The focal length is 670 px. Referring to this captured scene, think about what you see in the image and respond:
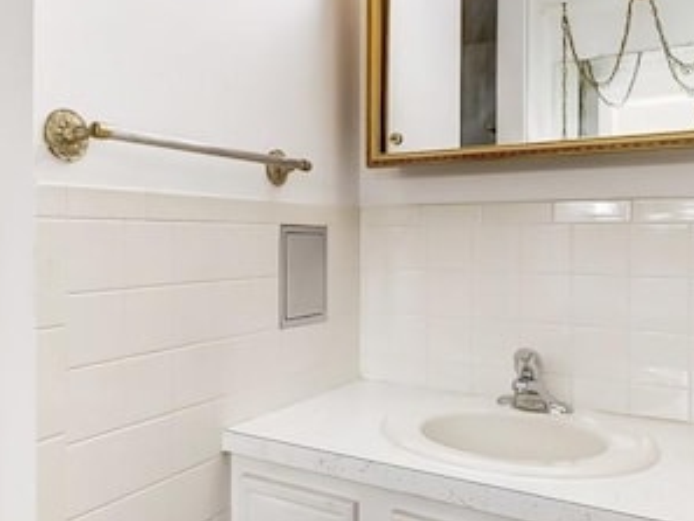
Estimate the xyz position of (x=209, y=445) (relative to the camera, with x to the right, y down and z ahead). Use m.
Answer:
(-0.28, 0.36, 1.32)

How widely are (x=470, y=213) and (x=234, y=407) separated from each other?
737mm

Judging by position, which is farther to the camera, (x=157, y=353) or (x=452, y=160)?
(x=452, y=160)

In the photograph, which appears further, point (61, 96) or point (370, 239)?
point (370, 239)

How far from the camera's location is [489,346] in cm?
166

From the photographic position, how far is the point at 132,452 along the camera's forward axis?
1.14m

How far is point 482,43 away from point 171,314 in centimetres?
96

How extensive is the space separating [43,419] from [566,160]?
1.19m

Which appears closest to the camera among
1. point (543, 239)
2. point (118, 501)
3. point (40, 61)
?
point (40, 61)

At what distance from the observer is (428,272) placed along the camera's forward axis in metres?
1.73

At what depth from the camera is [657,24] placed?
54.8 inches

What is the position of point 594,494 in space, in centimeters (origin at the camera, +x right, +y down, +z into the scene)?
(37, 35, 107)

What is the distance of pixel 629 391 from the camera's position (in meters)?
1.52

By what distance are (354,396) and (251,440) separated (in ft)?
1.29

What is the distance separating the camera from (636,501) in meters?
1.05

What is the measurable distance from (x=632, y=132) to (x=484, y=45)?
39 cm

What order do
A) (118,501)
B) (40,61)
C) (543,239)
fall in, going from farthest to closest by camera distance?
(543,239) → (118,501) → (40,61)

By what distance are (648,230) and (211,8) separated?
103 cm

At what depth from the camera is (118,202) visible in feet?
3.57

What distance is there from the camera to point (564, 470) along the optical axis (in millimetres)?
1137

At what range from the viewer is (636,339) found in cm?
151

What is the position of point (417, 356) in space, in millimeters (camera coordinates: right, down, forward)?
(172, 241, 1756)
